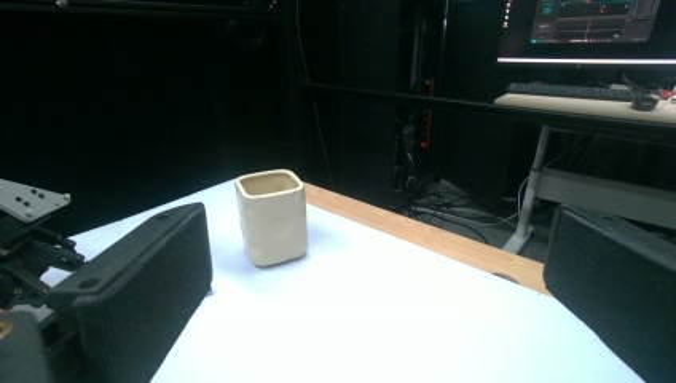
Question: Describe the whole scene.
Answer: A cream, squarish open container stands on a white-covered table with a wooden edge, with dark gripper jaws in view on both sides. Behind it the room is dark, with cables on the floor. At the upper right, a desk holds a keyboard beneath a lit monitor.

Question: Which one is farther, camera-wise: the surface at (286, 232) or the surface at (539, 224)?
Answer: the surface at (539, 224)

Question: Which has the larger distance to the camera, the cup at (271, 217) or the monitor at (595, 27)?
Answer: the monitor

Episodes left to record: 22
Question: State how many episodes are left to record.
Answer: 22 episodes

Question: How far is the surface at (292, 114) from me, looking through this camera?
Answer: 162 centimetres

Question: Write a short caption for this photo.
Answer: Cream container between gripper jaws

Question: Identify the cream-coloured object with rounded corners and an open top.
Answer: It is a squarish cup or holder.

